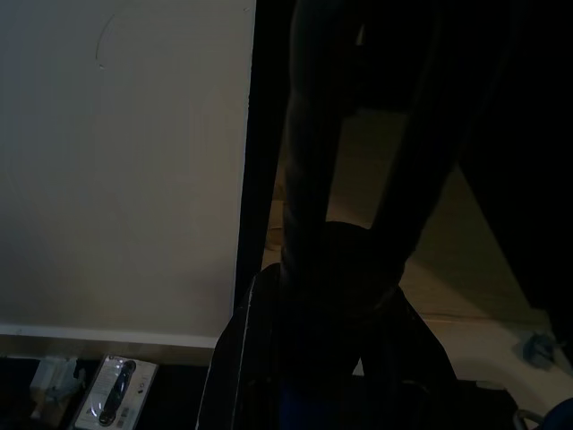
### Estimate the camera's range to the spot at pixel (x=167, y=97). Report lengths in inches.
11.2 in

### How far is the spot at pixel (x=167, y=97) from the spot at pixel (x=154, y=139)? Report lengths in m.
0.046 m

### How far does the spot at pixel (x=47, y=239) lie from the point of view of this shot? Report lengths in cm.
41.9 cm

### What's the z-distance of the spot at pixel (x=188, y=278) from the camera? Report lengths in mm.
475 mm

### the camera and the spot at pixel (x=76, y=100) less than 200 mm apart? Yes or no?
no

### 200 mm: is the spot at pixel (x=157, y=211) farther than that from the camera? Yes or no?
yes

